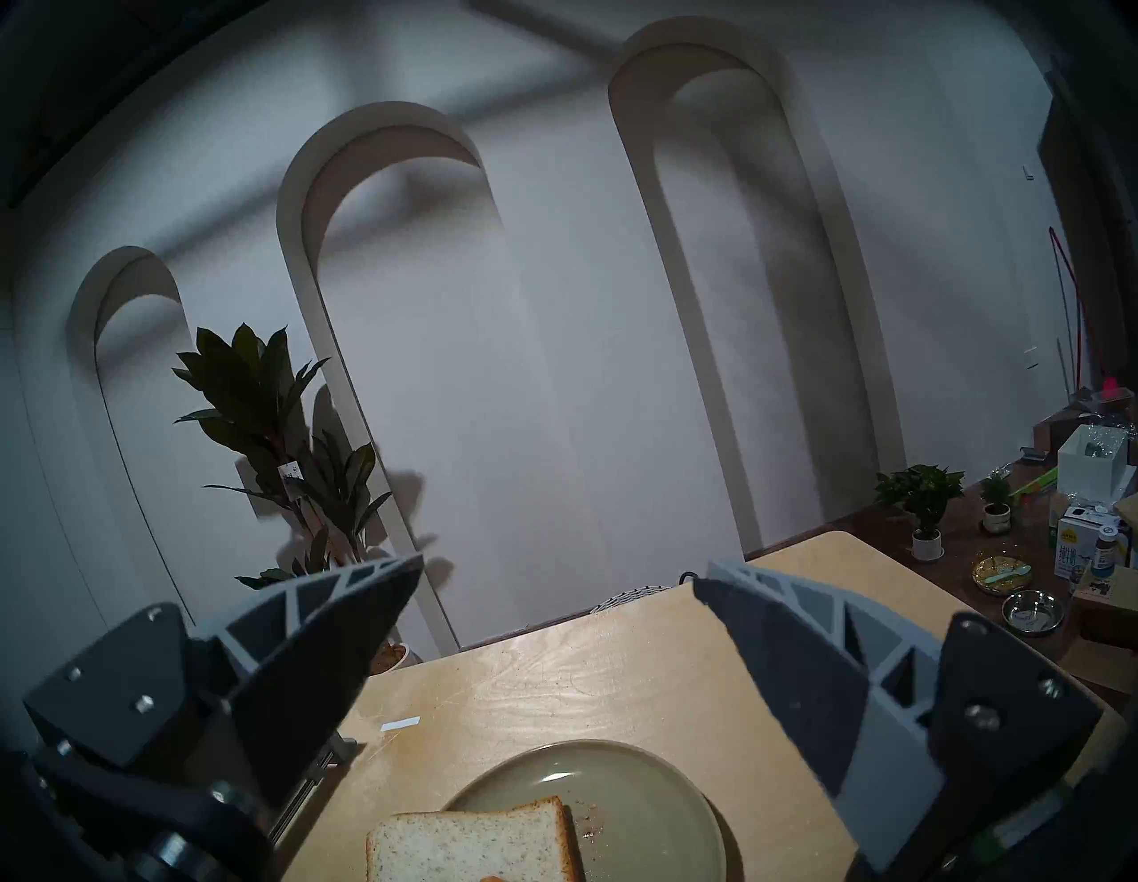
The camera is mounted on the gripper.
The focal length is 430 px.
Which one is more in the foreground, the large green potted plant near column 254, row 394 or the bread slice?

The bread slice

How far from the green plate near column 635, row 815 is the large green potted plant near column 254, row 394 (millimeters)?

1537 mm

